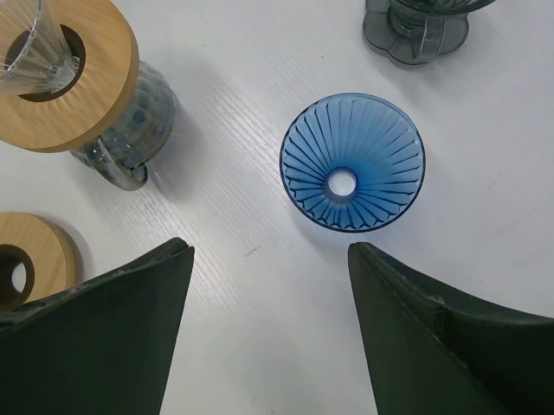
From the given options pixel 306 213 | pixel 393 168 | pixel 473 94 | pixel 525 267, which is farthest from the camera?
pixel 473 94

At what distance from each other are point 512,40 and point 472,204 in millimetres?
155

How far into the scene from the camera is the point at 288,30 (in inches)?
12.79

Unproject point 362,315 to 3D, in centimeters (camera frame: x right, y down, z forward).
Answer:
(3.3, 4.2, 12.8)

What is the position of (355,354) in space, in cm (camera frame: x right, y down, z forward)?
(6.7, 12.4, 28.0)

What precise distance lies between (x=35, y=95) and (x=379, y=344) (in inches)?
9.94

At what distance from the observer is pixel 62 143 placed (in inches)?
8.48

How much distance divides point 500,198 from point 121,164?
1.022 feet

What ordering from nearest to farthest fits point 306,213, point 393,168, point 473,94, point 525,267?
point 306,213 < point 393,168 < point 525,267 < point 473,94

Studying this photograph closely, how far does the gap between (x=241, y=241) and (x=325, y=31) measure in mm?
213

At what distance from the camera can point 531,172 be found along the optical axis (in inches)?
11.23

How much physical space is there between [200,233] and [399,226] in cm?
17.5

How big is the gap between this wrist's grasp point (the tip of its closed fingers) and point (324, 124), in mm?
128

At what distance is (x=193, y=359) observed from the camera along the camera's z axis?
0.292 meters

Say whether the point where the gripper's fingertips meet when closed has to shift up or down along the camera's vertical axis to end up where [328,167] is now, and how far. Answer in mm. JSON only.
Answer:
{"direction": "up", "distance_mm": 51}

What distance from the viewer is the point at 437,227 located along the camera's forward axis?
28.7 cm

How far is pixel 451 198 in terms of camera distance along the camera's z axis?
28.9 cm

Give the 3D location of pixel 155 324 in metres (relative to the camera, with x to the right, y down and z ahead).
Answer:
(-0.038, 0.038, 0.106)

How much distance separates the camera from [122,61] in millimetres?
219

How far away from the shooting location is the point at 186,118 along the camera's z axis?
32.3cm

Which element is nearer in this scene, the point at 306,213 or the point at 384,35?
the point at 306,213

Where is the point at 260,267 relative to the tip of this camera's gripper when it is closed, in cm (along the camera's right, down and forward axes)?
(-1.0, 3.6, 14.8)

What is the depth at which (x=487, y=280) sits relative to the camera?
0.277 m

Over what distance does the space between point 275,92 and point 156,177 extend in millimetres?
138

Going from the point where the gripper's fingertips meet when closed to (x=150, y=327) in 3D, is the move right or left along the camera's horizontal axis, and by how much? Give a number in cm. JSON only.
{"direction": "left", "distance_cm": 3.5}

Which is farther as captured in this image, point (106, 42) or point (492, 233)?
point (492, 233)
